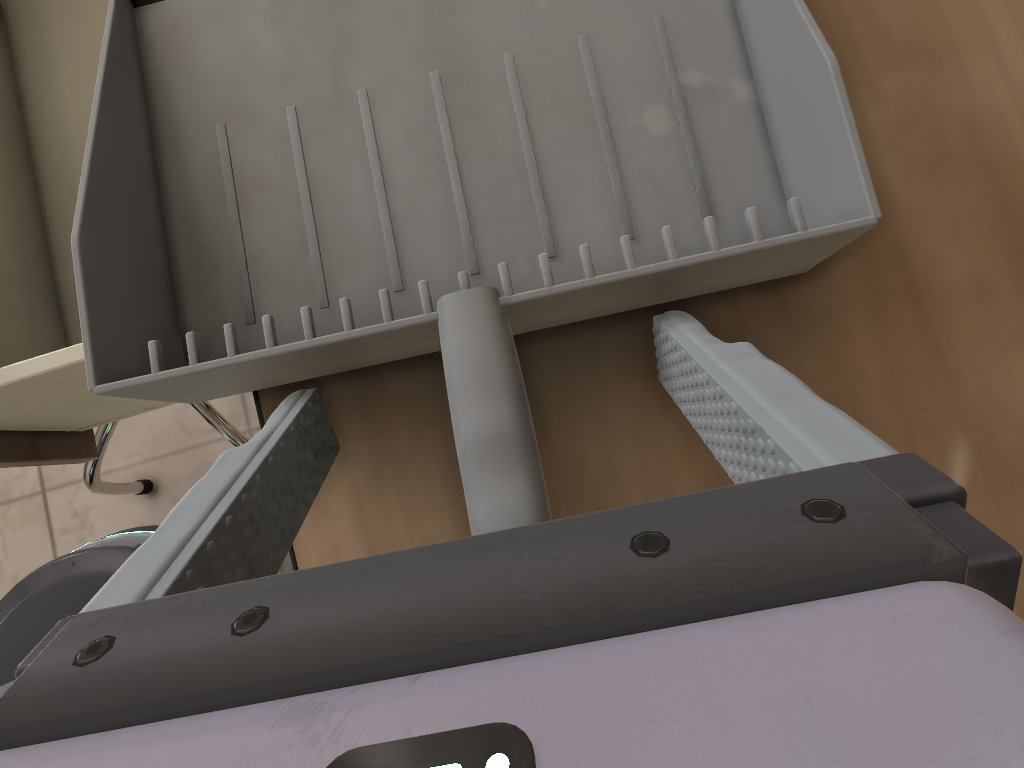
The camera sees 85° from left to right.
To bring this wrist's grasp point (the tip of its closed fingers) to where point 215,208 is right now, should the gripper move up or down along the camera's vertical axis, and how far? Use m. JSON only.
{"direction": "up", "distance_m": 0.071}

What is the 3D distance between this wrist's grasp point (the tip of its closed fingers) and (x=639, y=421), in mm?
60

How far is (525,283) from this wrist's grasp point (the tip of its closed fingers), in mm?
48

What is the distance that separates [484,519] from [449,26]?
195mm

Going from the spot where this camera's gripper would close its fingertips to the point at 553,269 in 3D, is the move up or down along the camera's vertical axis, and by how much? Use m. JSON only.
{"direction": "up", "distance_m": 0.044}

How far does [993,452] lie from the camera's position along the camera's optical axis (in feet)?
0.644

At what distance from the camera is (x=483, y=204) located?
8.51 inches

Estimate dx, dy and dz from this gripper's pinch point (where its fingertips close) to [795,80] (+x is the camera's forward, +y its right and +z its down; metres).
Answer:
(-0.001, 0.101, -0.101)

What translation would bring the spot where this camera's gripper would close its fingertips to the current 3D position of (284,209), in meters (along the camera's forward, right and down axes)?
(0.037, -0.084, -0.070)

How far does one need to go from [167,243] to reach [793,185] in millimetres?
242

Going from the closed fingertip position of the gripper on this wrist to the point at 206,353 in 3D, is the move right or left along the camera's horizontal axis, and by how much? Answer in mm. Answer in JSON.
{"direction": "left", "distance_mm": 113}

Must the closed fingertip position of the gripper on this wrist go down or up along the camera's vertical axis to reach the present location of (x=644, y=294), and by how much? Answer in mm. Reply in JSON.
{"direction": "up", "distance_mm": 31}

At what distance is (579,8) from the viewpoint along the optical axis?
220 mm

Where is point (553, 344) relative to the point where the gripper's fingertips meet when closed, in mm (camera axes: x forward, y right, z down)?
(27, 23, -15)

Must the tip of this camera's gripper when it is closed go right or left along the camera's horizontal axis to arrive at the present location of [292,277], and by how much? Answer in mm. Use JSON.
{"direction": "left", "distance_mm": 79}

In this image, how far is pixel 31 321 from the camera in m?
0.408

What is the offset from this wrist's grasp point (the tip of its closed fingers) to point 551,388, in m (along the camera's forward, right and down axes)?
(0.025, 0.022, 0.002)

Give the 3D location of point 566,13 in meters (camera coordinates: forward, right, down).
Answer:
(0.220, 0.022, -0.147)

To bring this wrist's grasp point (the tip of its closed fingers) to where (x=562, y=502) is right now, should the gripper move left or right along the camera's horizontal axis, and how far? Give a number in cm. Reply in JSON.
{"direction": "right", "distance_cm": 2.6}

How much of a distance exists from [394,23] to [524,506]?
20.1cm
